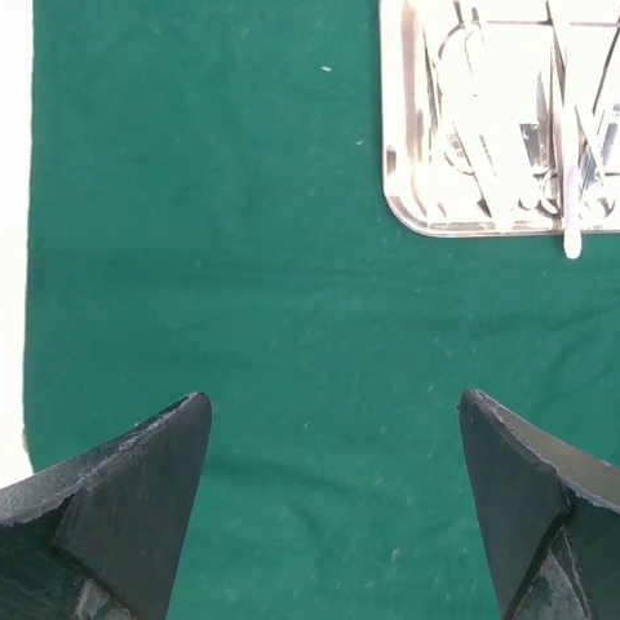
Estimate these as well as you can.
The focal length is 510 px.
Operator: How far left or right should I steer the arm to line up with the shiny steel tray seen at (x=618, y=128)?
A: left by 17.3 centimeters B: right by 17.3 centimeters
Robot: B
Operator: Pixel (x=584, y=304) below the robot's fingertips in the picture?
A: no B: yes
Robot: A
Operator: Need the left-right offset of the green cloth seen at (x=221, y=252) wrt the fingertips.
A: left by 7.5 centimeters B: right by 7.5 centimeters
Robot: A
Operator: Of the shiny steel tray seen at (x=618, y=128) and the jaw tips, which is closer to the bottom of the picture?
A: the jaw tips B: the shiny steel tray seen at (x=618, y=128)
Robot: A
